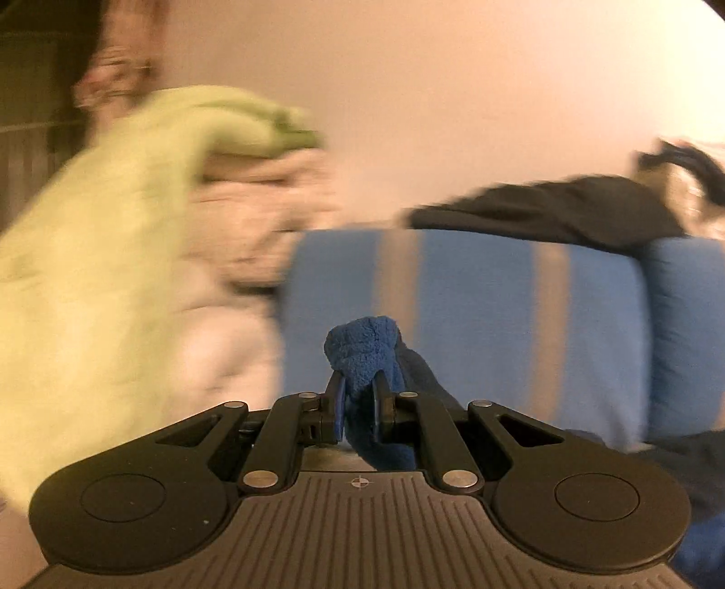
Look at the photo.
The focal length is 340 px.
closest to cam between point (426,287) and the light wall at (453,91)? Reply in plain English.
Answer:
Comparing point (426,287) and the light wall at (453,91), the smaller distance from the camera belongs to point (426,287).
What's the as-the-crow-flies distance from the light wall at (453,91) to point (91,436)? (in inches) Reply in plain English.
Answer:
A string stretched from the light wall at (453,91) to point (91,436) would measure 32.6 in.
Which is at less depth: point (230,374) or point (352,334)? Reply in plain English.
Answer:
Looking at point (230,374) and point (352,334), the camera sits closer to point (352,334).
